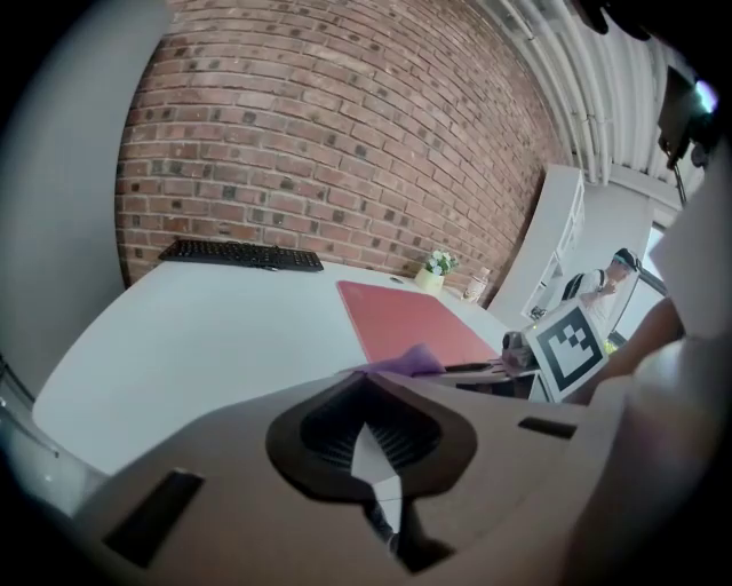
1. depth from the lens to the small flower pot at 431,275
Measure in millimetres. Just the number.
686
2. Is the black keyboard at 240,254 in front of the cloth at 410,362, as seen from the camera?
No.
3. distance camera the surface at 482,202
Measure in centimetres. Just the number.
76.4
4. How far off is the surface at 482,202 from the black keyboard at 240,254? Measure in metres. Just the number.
1.093
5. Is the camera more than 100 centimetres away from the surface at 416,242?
No.
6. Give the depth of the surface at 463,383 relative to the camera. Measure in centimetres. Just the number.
13.6
